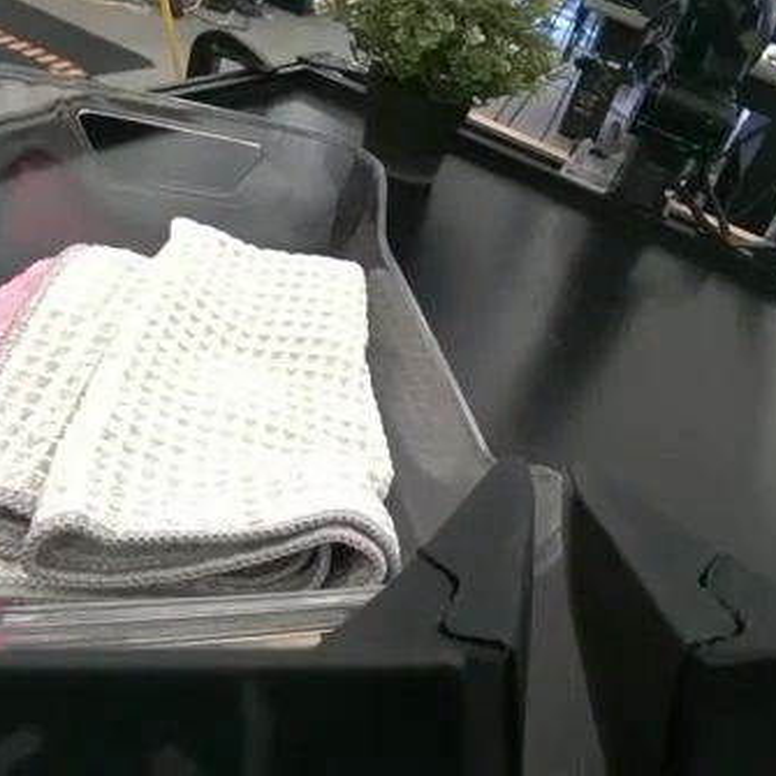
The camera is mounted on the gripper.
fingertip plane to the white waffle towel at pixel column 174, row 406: 10.8 centimetres
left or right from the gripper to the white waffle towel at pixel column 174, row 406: left
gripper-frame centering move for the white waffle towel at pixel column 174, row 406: left: 10.2 centimetres; down: 3.2 centimetres
